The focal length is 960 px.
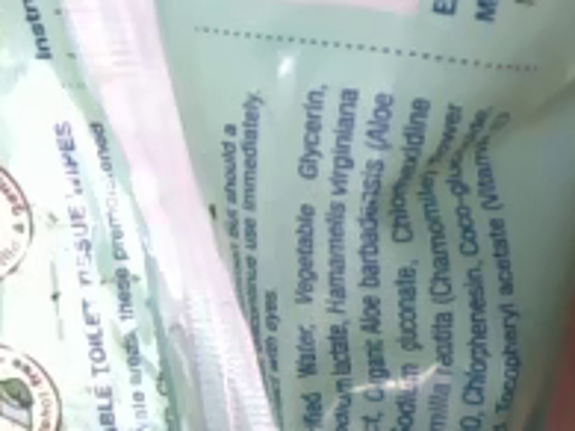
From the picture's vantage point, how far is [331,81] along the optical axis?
85 millimetres

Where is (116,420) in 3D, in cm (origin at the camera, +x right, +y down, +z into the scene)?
(-2.0, 2.4, 11.6)

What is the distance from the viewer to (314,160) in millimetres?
87

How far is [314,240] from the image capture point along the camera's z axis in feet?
0.29

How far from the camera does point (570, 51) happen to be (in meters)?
0.08

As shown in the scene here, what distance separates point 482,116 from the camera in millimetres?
83

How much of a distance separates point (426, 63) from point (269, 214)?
20 mm

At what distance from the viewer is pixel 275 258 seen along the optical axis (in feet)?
0.29

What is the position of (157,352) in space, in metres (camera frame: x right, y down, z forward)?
(-0.015, 0.016, 0.113)

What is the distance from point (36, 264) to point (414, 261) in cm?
5.1

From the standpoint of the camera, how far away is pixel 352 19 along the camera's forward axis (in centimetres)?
8.4

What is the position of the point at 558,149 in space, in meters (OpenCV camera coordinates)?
(0.024, -0.006, 0.084)

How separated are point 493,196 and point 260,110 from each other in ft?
0.07

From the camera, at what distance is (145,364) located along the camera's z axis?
4.48 inches

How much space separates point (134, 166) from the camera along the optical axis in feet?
0.36

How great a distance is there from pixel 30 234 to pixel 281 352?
40 millimetres
